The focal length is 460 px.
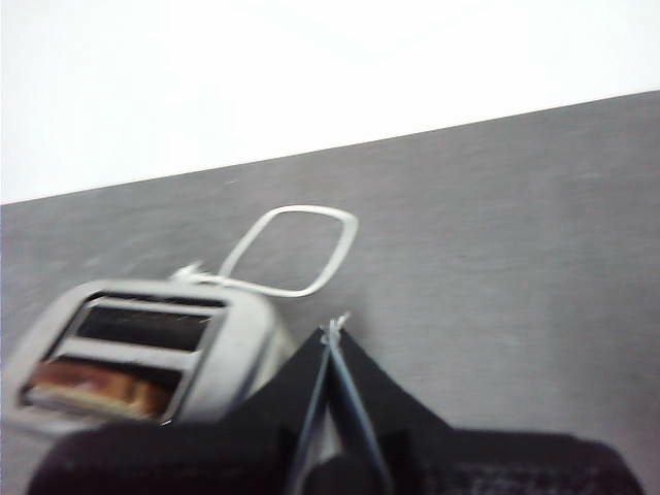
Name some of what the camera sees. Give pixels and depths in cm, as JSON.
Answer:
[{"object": "bread", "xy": [98, 387], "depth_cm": 37.6}, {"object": "toaster", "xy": [232, 352], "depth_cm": 37.8}]

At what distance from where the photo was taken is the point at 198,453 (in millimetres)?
54

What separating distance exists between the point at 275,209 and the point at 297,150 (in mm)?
141

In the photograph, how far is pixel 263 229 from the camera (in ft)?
2.370

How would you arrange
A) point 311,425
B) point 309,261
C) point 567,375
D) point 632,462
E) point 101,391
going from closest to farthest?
point 311,425 < point 101,391 < point 632,462 < point 567,375 < point 309,261

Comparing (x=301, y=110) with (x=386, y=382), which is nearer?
(x=386, y=382)

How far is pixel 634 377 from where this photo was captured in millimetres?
463

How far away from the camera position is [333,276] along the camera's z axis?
63.2 cm

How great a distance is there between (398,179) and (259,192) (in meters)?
0.234

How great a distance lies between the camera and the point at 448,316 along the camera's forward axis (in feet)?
1.820

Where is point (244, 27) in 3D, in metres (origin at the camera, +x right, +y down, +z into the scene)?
(-0.134, -0.315, 0.672)

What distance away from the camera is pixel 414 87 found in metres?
0.723

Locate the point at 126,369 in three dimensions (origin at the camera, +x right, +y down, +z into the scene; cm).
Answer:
(-17.5, 10.2, 38.5)

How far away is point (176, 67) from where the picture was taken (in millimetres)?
726

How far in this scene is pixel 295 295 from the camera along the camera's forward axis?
0.625m

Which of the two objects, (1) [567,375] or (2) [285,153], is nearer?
(1) [567,375]

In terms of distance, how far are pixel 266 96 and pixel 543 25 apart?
0.418 m

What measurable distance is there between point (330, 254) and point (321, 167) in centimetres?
19.4
